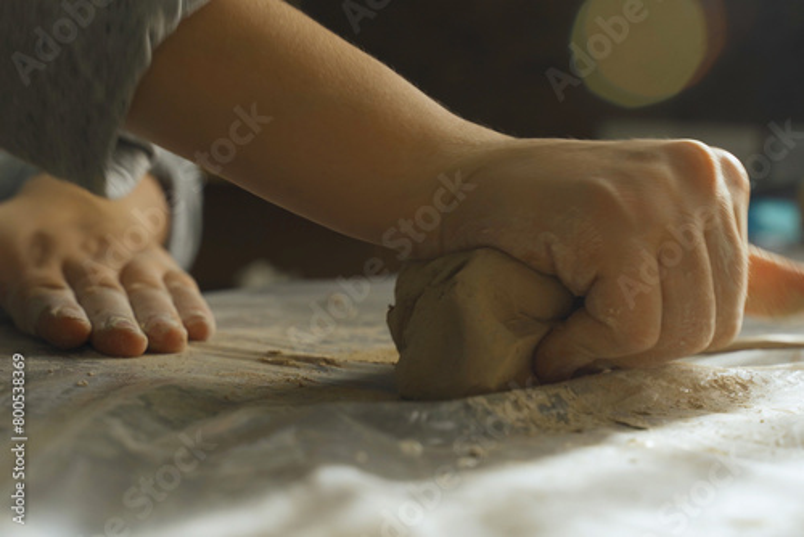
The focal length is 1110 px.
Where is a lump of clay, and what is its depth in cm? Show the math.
Location: (471, 323)
Edge pixels: (399, 352), (565, 288)
Span in pixels = sqrt((565 - 399)^2 + (352 - 288)^2) = 178 px
Real span: about 6.0 cm
Distance from the camera = focal length * real span / span in pixels = 1110 * 6.0 / 178 = 37.4 cm
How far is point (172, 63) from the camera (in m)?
0.377
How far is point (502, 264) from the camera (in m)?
0.375
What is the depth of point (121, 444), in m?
0.333
